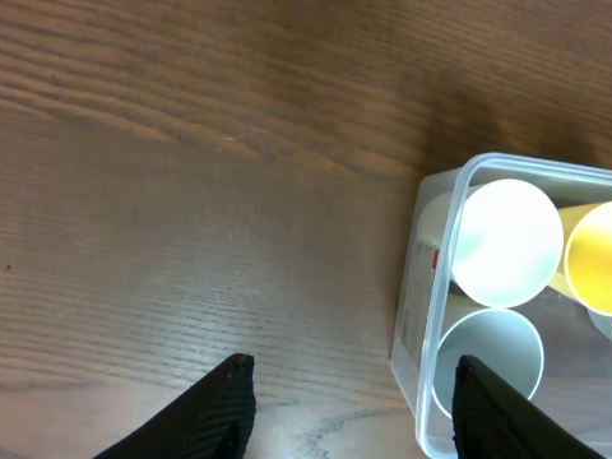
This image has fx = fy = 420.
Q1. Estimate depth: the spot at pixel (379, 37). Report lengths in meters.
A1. 0.306

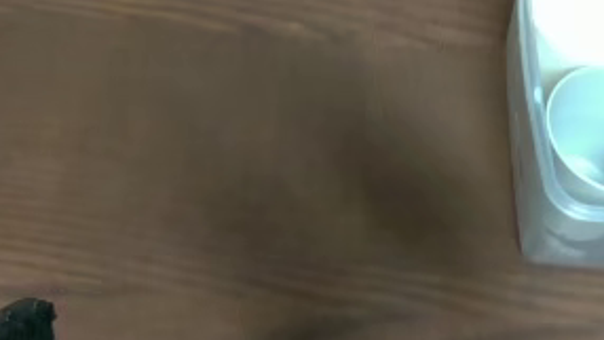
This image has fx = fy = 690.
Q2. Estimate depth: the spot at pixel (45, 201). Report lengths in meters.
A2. 0.423

